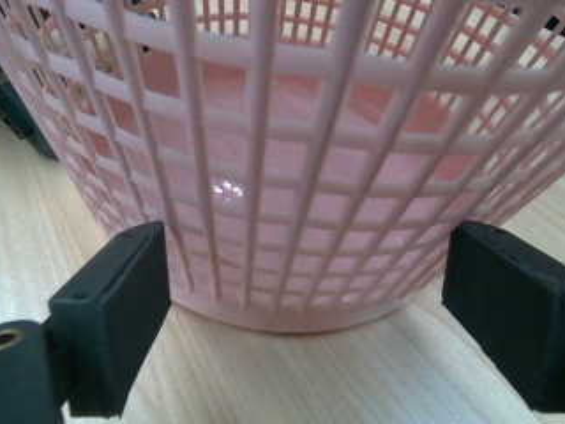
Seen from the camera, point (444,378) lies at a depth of 14.7 cm.
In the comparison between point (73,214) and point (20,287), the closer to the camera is point (20,287).
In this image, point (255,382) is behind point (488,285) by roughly 5.7 cm.
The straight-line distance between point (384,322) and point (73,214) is 14.8 cm.
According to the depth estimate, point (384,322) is 16.0 cm from the camera.
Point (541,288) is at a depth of 6.8 cm.
